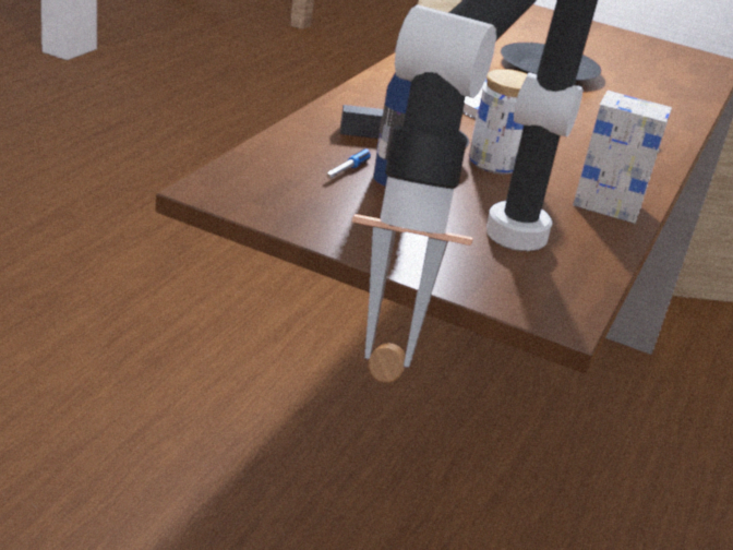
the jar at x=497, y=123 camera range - 1.53m
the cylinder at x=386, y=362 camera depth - 0.92m
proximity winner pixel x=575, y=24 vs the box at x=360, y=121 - pixel x=575, y=24
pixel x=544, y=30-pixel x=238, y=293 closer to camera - pixel x=544, y=30
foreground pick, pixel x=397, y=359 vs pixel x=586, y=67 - pixel x=397, y=359
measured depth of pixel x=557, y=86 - 1.27m
